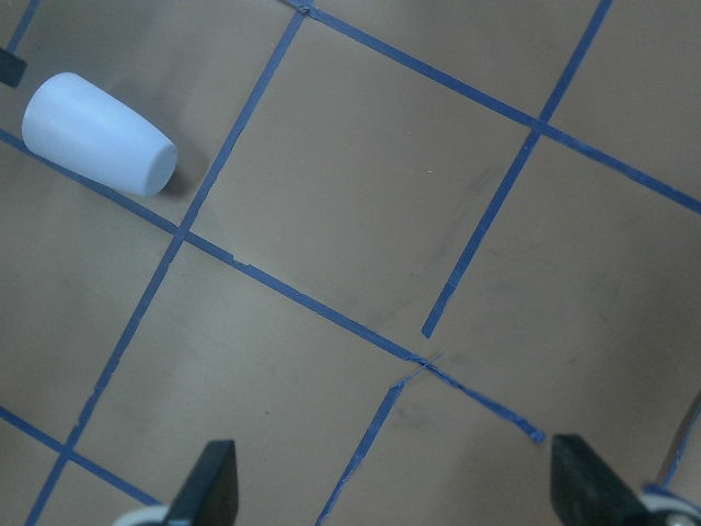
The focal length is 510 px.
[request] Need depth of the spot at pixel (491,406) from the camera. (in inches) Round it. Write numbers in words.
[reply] Eighteen inches.
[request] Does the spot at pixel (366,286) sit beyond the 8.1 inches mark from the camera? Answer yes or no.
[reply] Yes.
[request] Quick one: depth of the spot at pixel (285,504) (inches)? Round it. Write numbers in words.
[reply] Eighteen inches.
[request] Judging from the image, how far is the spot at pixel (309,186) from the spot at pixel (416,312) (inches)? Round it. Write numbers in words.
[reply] Six inches.
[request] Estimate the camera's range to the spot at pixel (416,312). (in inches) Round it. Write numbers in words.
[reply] Eighteen inches.
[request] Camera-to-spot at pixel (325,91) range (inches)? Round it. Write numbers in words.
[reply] Eighteen inches.
